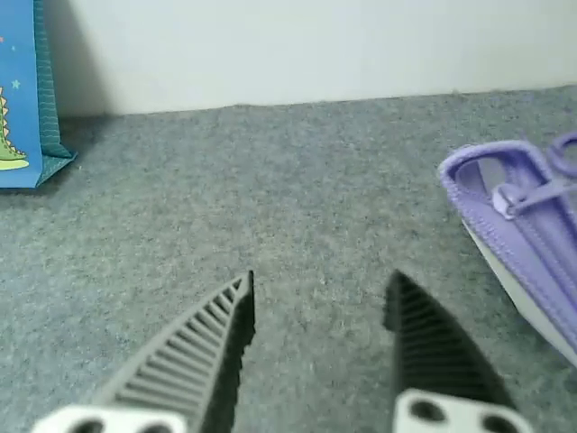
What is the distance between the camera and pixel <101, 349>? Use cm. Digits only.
30.7
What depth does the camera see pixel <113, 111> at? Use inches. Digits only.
21.6
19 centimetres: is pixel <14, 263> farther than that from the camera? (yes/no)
Yes.
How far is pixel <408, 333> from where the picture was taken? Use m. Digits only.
0.103
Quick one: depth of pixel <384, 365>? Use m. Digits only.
0.281
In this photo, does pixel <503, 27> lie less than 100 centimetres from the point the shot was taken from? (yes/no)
Yes.
